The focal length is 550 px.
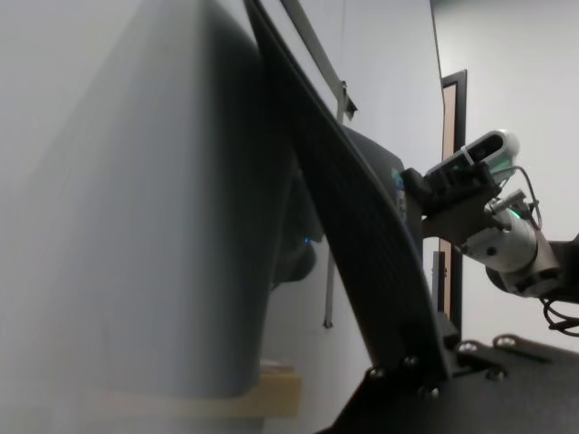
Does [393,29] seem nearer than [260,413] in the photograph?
No

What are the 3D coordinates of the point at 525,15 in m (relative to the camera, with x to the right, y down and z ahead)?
(0.969, -0.828, 2.278)

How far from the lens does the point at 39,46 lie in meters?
0.13

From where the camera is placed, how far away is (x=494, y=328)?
2134 millimetres

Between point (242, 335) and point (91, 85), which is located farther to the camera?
point (242, 335)

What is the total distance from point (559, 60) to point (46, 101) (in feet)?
7.66

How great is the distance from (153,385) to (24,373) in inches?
2.10

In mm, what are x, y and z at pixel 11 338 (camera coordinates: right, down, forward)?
(-62, 27, 123)

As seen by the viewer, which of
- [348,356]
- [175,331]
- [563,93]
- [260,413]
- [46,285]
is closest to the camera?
[46,285]

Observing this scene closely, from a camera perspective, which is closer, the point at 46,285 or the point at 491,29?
the point at 46,285

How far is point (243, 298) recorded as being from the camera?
23.6cm

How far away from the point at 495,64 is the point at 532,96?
0.25 meters

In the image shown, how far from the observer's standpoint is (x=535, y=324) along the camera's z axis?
79.21 inches

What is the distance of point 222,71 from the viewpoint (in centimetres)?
21.3

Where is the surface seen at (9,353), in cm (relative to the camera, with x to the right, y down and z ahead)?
(-6.2, 3.0, 12.2)

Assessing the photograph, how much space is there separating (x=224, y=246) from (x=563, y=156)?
2.08 m

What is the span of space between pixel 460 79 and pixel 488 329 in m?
1.10

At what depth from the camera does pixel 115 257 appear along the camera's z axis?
15.6 cm

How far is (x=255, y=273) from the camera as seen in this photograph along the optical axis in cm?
24.7

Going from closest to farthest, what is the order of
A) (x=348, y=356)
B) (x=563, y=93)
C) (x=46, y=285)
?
(x=46, y=285)
(x=348, y=356)
(x=563, y=93)

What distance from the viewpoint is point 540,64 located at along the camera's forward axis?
217.5 cm

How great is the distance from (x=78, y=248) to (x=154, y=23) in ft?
0.25

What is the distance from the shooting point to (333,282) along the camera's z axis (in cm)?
37.8
